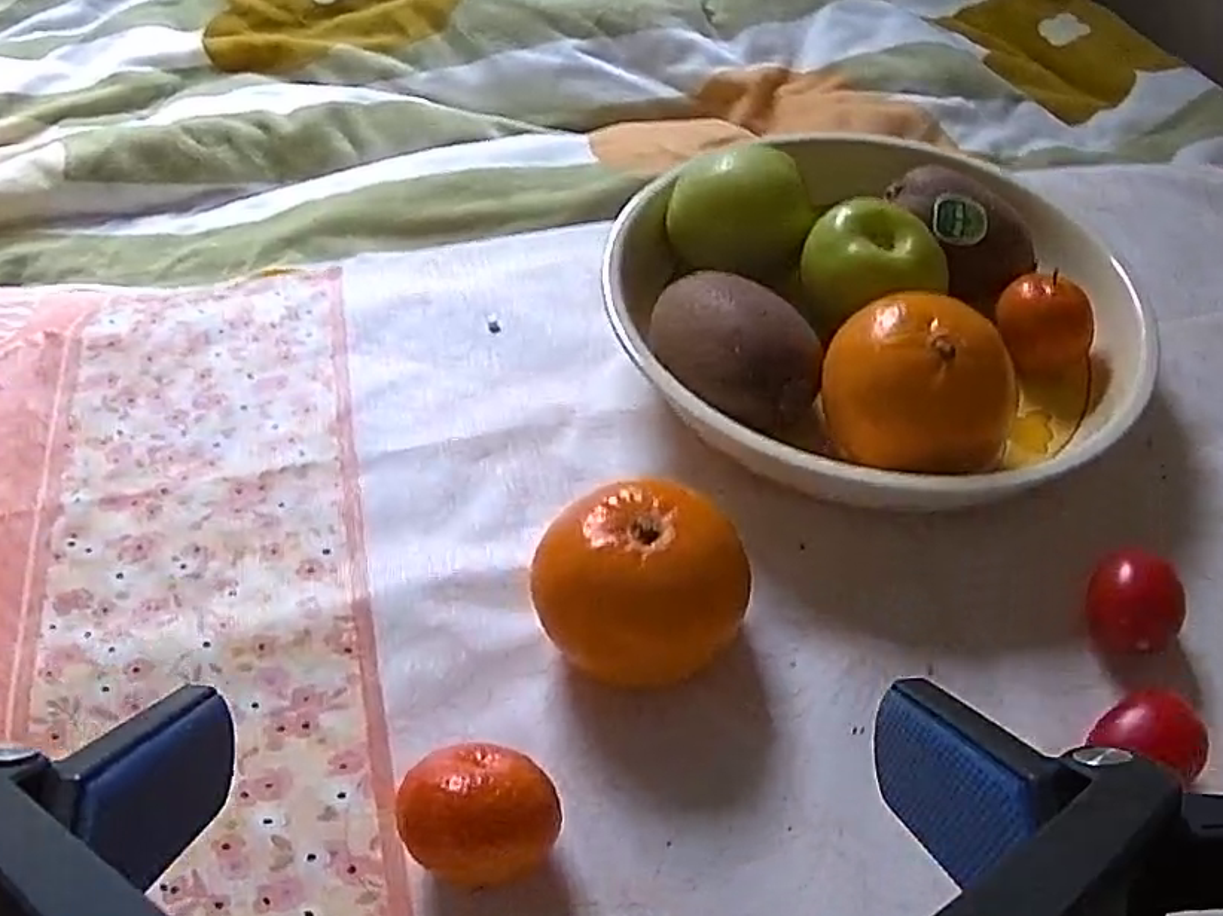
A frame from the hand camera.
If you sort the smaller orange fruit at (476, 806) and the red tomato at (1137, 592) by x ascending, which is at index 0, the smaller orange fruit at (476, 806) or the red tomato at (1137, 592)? The smaller orange fruit.
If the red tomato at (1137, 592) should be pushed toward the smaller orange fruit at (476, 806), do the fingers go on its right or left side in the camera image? Right.
